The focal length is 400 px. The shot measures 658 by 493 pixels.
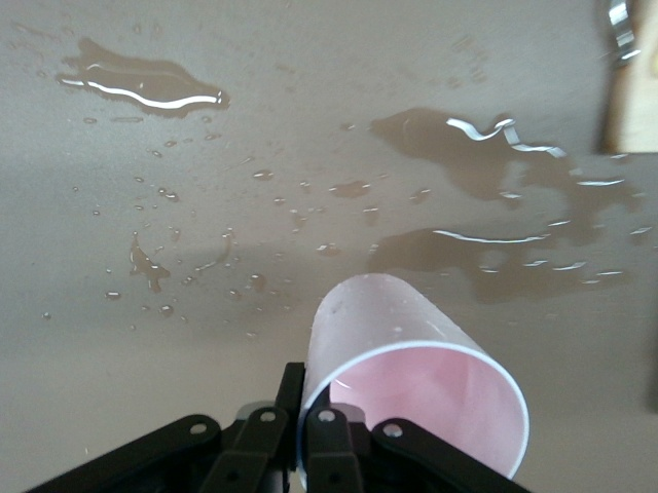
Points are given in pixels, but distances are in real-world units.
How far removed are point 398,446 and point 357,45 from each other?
25.4 centimetres

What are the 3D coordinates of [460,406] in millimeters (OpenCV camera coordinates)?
(53, 65, 166)

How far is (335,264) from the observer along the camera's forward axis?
1.038 ft

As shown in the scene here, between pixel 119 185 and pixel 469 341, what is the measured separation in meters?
0.268

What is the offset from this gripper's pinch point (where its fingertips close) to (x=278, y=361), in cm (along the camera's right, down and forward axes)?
(-3.6, 3.2, 17.5)

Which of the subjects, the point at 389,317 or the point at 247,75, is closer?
the point at 389,317

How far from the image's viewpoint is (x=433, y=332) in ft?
0.427

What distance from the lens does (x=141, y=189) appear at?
292 millimetres

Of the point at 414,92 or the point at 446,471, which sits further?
the point at 414,92

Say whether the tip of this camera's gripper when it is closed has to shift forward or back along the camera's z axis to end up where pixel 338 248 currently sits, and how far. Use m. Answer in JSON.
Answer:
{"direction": "forward", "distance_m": 0.148}

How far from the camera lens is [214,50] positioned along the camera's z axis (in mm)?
268

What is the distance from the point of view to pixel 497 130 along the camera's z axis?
0.291 metres

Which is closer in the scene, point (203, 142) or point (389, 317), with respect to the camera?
point (389, 317)

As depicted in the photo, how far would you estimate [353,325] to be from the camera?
0.147 metres

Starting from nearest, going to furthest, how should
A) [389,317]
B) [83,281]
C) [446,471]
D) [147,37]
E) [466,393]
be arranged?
[446,471] < [389,317] < [466,393] < [147,37] < [83,281]

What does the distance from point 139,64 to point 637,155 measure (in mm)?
370

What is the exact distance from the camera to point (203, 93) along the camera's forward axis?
275 mm

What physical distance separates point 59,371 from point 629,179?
48.7cm

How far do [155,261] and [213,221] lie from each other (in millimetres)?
56

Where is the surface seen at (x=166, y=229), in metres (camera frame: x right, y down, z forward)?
(-0.126, -0.016, 0.302)

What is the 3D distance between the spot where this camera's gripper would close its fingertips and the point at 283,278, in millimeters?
161

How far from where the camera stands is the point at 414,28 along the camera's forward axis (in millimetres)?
269

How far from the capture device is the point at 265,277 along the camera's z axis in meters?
0.317

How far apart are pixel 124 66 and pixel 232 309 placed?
0.191 m

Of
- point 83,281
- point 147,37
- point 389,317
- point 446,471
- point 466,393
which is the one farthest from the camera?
point 83,281

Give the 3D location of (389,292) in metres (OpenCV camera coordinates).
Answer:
(0.026, 0.019, 0.179)

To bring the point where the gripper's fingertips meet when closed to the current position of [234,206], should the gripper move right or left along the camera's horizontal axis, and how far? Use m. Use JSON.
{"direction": "left", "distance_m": 0.063}
